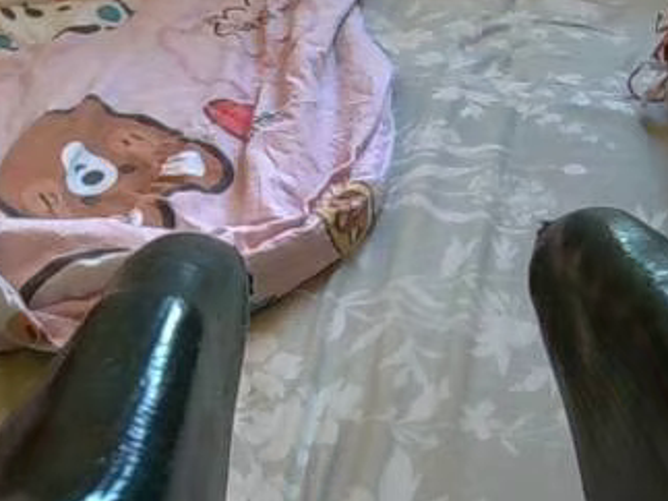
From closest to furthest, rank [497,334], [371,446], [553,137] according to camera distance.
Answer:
[371,446] < [497,334] < [553,137]

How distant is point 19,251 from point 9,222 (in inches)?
1.22

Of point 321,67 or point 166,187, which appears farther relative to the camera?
point 321,67

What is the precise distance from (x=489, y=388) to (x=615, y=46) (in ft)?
2.036

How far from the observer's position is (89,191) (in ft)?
2.263

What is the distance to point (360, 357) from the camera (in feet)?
1.871

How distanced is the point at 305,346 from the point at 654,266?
0.505 meters

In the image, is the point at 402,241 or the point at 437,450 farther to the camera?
the point at 402,241

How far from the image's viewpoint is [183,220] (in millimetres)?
660

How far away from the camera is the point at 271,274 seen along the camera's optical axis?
23.41 inches

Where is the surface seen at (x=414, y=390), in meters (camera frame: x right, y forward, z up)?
(0.052, 0.546, -0.093)

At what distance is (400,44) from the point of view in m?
0.991

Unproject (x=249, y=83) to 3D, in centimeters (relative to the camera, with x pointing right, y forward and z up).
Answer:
(-8.4, 84.7, 16.2)

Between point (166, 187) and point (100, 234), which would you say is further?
point (166, 187)

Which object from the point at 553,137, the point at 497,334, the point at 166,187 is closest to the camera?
the point at 497,334

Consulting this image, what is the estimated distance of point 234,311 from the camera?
0.294 ft

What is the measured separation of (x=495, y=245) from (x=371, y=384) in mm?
195

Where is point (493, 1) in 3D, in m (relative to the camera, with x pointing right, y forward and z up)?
(0.210, 1.125, 0.328)

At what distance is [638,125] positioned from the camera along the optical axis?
33.63 inches

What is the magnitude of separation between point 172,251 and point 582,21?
1079 millimetres

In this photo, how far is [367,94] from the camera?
0.810 m

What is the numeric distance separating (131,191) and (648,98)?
1.775ft

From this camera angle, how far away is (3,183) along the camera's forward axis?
69.1cm
